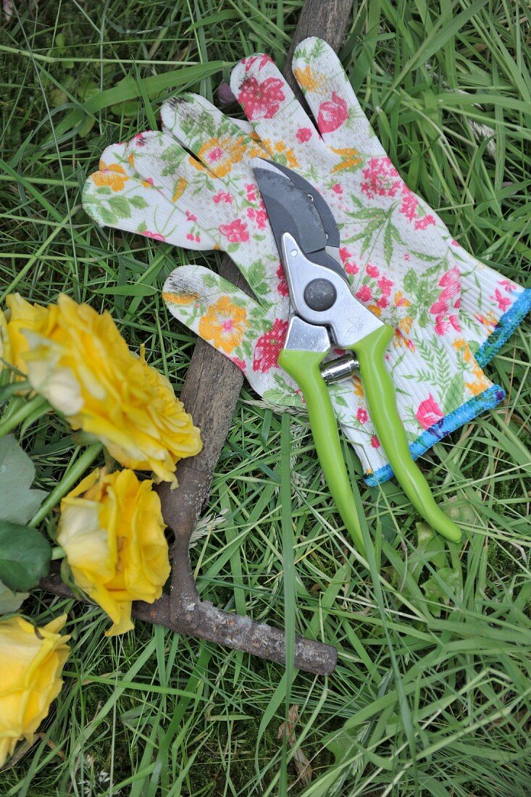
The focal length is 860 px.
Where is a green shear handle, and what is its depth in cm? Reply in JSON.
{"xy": [382, 427], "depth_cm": 41.5}
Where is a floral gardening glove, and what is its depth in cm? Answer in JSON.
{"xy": [244, 238], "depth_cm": 43.9}
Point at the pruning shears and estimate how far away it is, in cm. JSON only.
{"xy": [337, 329], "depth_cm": 41.9}
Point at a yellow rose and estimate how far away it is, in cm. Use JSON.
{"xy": [115, 543], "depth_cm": 34.8}
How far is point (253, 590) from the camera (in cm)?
43.1
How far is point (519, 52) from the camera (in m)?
0.44
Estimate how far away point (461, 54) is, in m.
0.46
